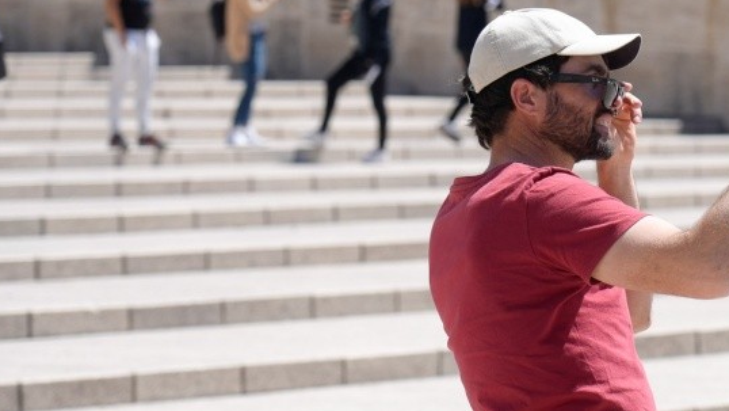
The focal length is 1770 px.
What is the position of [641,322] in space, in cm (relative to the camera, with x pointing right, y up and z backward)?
(50, -21, -317)

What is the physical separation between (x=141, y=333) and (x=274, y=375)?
1.07 m

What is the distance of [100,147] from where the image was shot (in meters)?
13.5

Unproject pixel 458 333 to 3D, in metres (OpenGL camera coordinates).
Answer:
(0.15, -0.20, -2.85)

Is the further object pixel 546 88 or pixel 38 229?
pixel 38 229

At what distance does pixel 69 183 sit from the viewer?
11.7 metres

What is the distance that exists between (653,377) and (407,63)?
10195 millimetres

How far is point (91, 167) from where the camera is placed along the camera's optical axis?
12790 mm

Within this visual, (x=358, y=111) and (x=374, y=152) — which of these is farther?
(x=358, y=111)

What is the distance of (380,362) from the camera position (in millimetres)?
7896

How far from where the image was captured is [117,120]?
1296cm

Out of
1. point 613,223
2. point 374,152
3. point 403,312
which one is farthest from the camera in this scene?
point 374,152

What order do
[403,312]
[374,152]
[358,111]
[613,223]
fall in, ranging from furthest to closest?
[358,111], [374,152], [403,312], [613,223]

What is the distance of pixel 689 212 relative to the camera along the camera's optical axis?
1215cm

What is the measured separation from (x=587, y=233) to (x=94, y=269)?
7225mm

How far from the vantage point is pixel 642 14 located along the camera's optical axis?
16.9 m

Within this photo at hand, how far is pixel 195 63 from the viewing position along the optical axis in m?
18.2

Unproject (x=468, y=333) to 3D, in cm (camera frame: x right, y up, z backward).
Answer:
(16, -20, -282)

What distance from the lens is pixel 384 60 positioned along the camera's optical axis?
13437mm

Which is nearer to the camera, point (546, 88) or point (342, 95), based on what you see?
point (546, 88)

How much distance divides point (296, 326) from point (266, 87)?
322 inches

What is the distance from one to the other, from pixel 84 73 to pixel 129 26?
380 cm

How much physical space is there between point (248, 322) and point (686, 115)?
8.68 m
